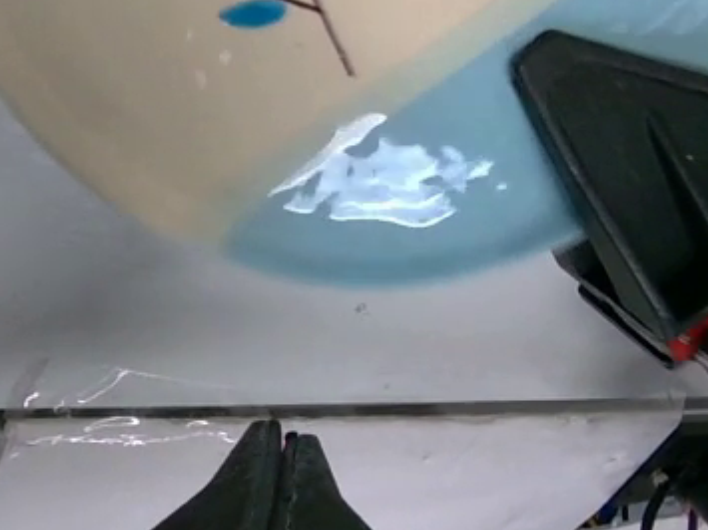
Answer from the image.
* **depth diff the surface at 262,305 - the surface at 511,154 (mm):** 46
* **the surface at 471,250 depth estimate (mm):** 196
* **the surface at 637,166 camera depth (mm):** 190
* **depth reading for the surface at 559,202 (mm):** 197
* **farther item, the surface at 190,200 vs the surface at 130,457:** surface at 130,457
